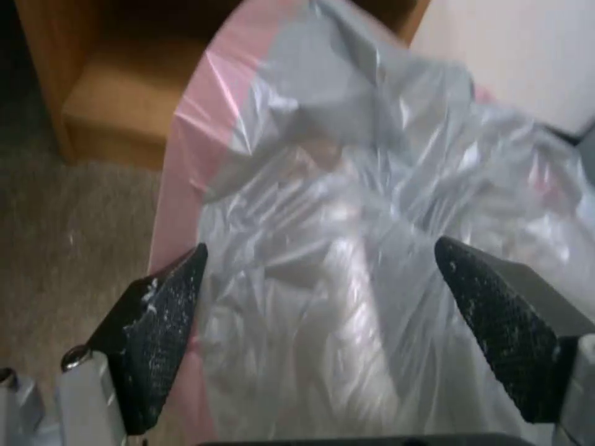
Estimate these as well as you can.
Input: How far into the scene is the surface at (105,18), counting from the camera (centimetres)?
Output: That's 45.0cm.
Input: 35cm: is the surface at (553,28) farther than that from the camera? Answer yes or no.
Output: yes
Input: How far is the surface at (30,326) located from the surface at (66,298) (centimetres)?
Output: About 3.8cm, straight-line.
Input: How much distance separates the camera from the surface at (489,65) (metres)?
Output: I'd estimate 0.578m.
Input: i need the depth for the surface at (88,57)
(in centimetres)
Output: That's 41.9cm.
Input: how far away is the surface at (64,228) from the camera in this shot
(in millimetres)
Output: Somewhere near 389mm.
